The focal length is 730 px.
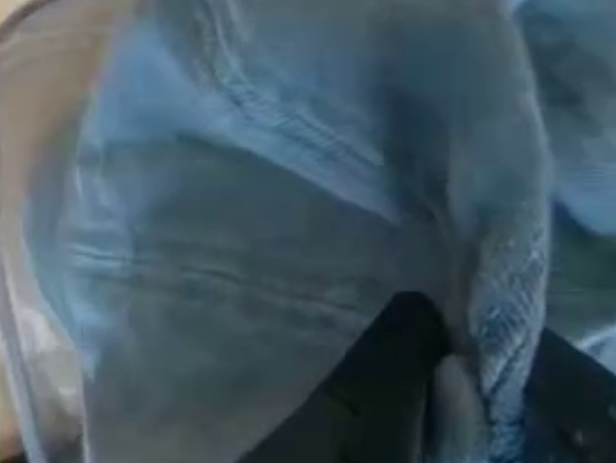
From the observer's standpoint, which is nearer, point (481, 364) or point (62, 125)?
point (481, 364)

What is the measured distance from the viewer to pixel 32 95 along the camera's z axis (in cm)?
26.7

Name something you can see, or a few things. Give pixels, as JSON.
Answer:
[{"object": "clear container", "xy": [5, 53]}]

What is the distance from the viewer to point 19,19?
26.1 centimetres

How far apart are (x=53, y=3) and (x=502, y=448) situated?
239mm

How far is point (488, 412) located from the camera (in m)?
0.085

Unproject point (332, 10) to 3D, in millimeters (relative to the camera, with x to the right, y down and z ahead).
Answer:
(4, -32, 107)

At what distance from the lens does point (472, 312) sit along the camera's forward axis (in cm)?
8.5

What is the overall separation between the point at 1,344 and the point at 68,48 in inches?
4.40

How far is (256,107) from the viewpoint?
114 mm

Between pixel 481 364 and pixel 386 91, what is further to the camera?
pixel 386 91

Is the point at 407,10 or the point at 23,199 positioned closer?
the point at 407,10

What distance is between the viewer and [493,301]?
8.3 centimetres

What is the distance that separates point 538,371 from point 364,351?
0.019 meters

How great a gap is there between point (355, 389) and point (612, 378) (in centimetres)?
2.7

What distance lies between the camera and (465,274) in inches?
3.50

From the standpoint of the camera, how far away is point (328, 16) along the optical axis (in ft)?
0.353

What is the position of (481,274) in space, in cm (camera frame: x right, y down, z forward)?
(2.1, 0.5, 8.6)
